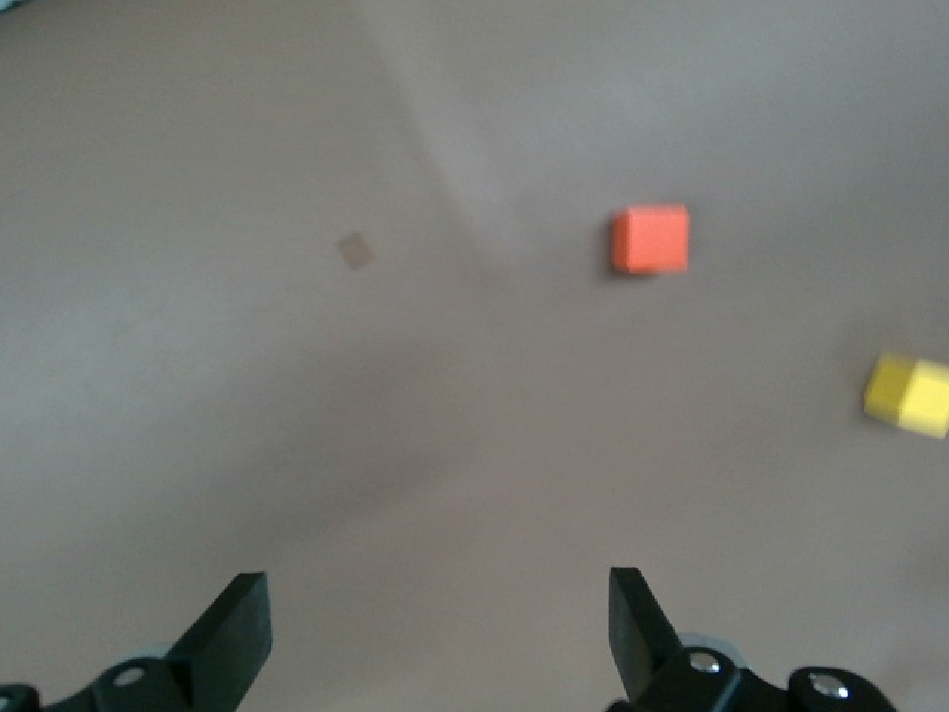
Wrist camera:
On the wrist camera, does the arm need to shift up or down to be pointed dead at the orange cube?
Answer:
Up
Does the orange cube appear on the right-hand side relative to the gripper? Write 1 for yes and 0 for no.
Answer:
1
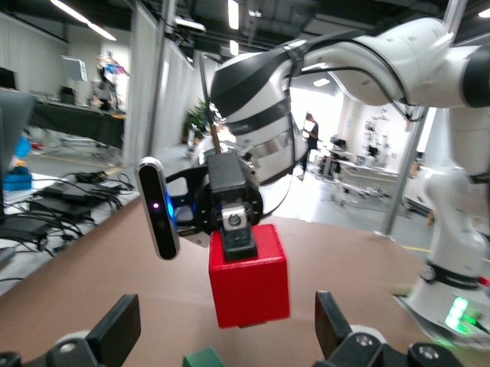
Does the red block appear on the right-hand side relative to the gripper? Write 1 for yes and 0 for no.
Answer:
1
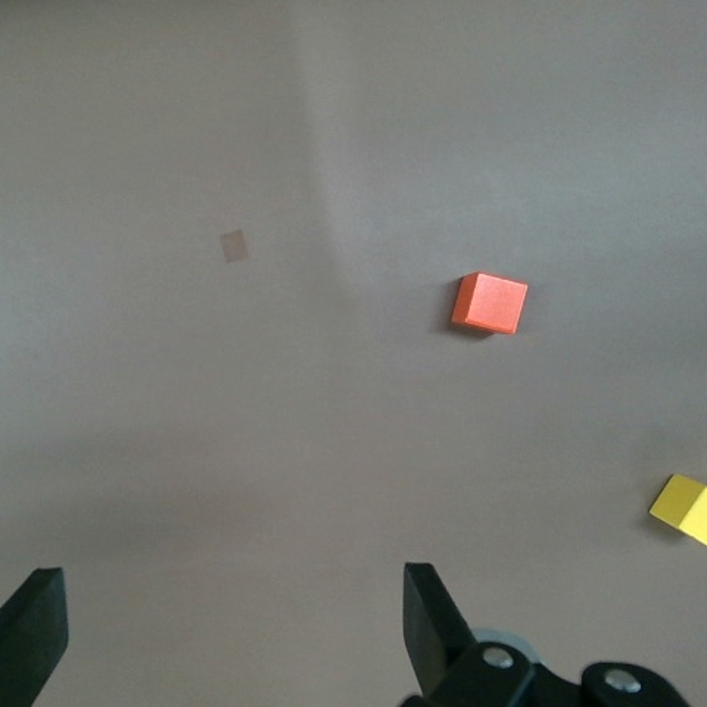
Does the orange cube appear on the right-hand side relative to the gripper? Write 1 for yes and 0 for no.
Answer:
1
